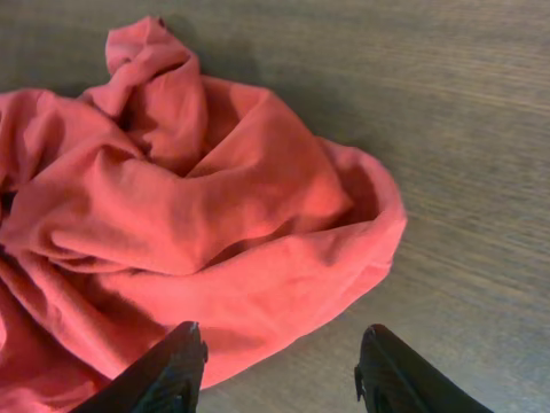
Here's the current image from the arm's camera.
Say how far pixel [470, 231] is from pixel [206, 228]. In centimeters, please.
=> 13.7
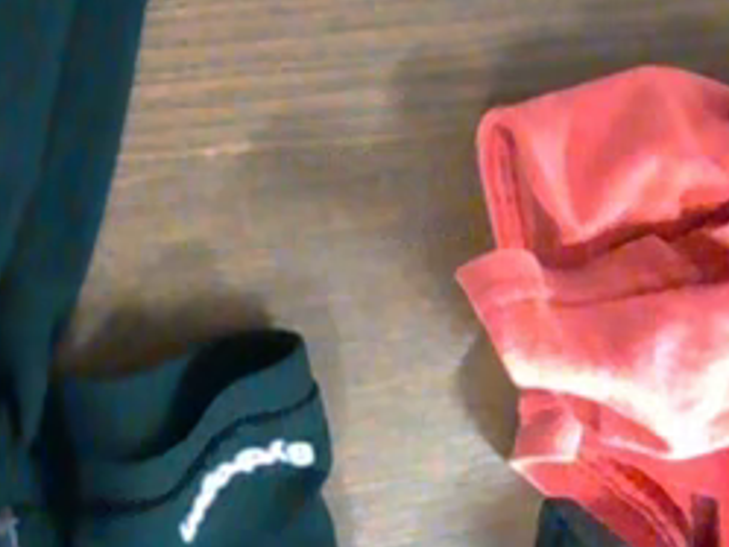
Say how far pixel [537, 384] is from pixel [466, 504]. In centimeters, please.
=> 8.0
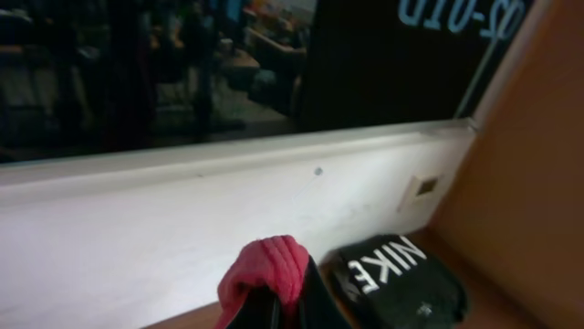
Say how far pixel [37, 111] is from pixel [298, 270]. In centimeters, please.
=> 44.9
